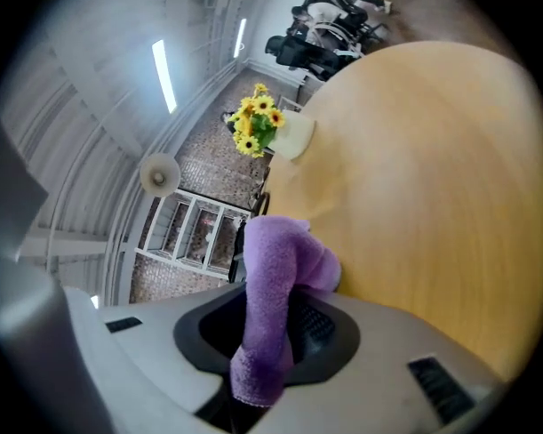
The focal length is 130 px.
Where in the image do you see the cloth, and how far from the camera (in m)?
(273, 285), 0.080 m

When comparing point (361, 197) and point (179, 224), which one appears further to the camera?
point (179, 224)

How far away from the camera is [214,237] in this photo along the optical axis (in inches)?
68.71

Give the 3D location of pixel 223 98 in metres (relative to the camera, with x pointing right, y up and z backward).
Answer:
(-1.333, 3.347, -2.903)

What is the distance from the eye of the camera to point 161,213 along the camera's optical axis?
63.27 inches

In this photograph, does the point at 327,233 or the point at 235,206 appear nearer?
the point at 327,233

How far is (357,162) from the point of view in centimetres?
13.3

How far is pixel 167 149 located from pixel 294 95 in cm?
428.0

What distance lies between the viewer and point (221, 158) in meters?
2.634

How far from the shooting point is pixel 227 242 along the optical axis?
2.387m

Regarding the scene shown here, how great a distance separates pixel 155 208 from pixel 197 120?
7.414 ft

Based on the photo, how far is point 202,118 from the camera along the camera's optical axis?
2.628 metres

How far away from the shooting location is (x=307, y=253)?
9.9 centimetres

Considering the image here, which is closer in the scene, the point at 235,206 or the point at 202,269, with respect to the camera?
the point at 202,269

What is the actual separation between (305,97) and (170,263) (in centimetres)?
481.2

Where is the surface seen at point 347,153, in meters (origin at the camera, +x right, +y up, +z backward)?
(0.099, 0.082, -0.151)

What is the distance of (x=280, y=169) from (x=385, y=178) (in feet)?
1.265

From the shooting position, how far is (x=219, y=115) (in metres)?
2.778
